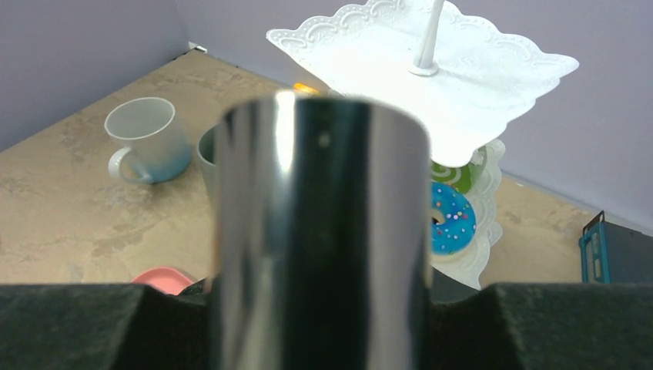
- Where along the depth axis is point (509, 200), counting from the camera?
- about 18.6 inches
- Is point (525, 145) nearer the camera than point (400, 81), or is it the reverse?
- point (400, 81)
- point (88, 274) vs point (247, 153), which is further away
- point (88, 274)
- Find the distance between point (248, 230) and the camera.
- about 2.6 inches
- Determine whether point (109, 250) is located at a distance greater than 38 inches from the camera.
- no
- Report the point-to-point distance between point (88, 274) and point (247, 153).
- about 16.8 inches
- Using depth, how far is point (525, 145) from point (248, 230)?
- about 20.8 inches
